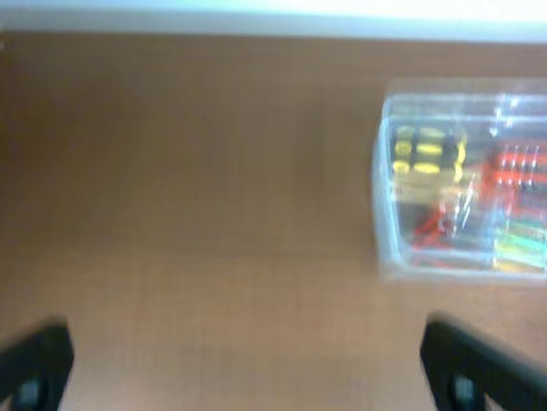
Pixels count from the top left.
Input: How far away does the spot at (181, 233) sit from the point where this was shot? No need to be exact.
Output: Roughly 485 mm
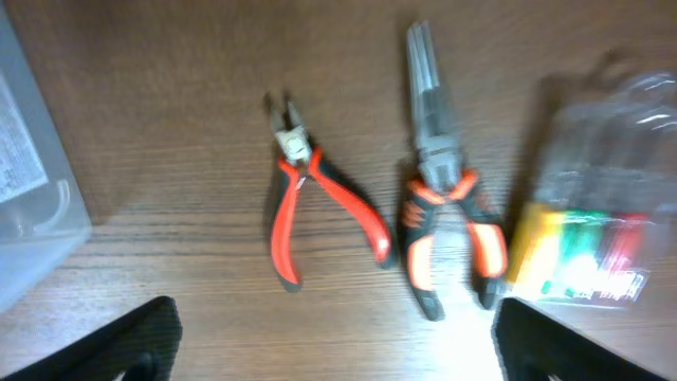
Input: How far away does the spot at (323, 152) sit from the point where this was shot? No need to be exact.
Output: Roughly 187 mm
